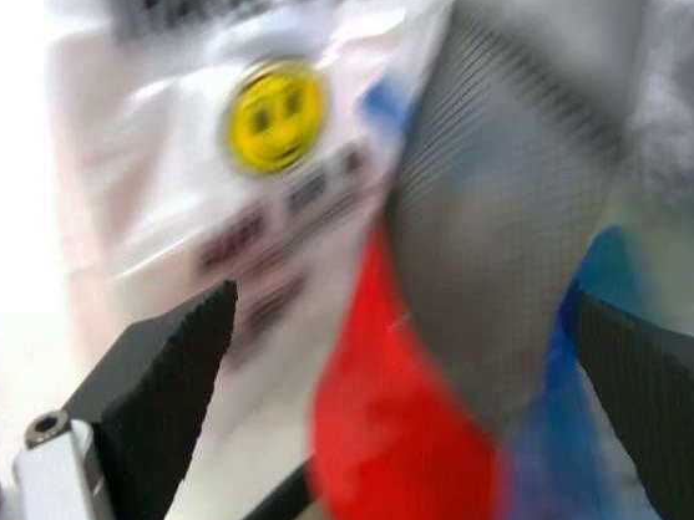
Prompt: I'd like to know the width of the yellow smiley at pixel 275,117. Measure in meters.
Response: Maybe 0.081 m.

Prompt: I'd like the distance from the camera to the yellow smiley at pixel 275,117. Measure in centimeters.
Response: Approximately 34.5 cm.

